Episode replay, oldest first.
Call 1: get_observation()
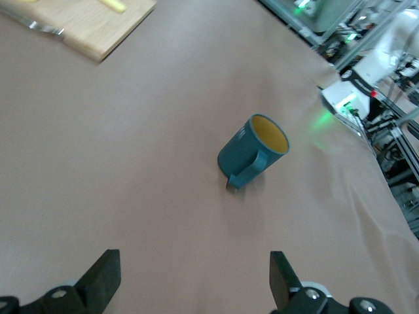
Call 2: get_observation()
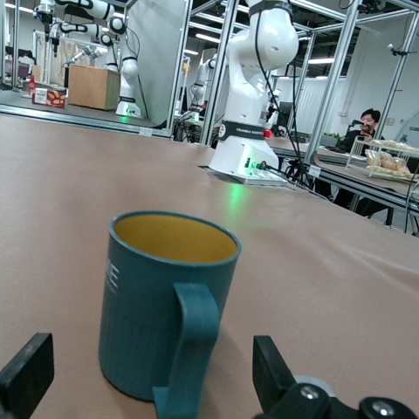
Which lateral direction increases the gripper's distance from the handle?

Left

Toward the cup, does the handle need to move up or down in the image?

Up

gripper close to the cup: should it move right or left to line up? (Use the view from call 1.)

Right

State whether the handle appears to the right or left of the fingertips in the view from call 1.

Right

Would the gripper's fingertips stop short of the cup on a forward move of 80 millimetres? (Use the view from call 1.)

Yes

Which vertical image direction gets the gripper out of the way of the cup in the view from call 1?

Down

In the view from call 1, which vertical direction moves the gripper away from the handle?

Down

